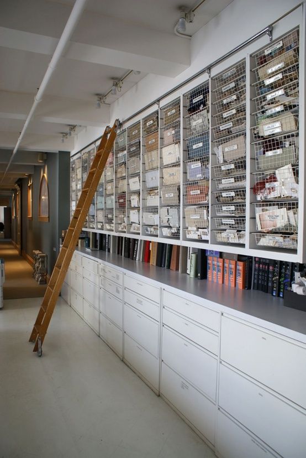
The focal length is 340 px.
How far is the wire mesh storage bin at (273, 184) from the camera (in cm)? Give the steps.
Edges: (254, 185), (298, 185)
Actual size ~ 28.7 cm
Apparent size = 298 - 254 = 44 px
Distance = focal length * actual size / apparent size = 340 * 28.7 / 44 = 221.8 cm
